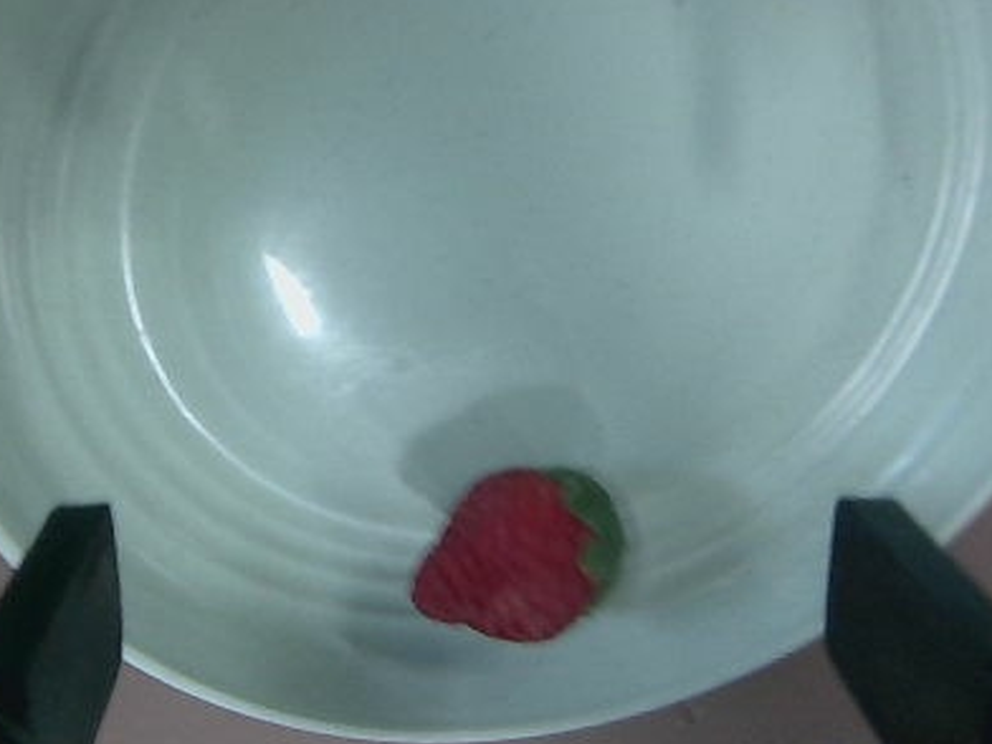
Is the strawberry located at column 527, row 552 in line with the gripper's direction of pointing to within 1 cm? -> No.
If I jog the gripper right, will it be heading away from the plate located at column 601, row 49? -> No.
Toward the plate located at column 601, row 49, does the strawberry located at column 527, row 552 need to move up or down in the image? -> Up.
